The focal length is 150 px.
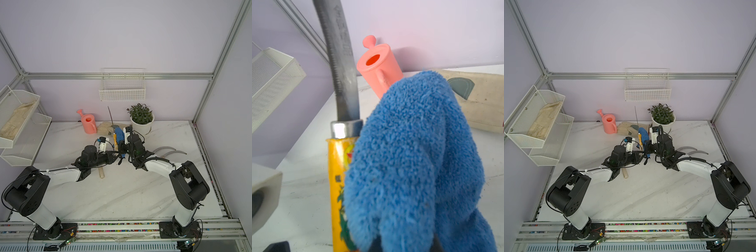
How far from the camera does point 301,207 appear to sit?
0.390 m

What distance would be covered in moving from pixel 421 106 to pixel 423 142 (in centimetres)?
1.7

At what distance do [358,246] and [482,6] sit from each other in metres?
0.389

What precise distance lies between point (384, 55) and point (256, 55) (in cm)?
41.2

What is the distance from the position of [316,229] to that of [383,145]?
350 mm

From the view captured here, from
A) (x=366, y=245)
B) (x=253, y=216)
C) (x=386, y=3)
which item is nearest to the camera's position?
(x=366, y=245)

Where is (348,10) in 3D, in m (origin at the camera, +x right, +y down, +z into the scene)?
(-0.082, -0.315, 0.444)

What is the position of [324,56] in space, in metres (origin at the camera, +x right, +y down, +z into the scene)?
(-0.216, -0.270, 0.655)

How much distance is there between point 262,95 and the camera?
42.0 cm

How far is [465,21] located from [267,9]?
1.950 ft

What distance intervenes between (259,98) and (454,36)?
0.498m

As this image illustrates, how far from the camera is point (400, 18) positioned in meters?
0.369

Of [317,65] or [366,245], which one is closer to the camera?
[366,245]

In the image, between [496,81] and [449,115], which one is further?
[496,81]

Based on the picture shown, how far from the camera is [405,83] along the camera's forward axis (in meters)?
0.075

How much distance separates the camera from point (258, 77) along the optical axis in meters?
0.504

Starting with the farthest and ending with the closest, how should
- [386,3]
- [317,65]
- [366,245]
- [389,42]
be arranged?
[317,65]
[389,42]
[386,3]
[366,245]

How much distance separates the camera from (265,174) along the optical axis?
99 mm

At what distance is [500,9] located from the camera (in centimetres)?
24.0

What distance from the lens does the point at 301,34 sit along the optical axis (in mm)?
594

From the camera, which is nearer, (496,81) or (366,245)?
(366,245)

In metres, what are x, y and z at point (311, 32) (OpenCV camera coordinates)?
(-0.243, -0.328, 0.597)

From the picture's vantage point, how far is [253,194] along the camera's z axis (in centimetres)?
9.5
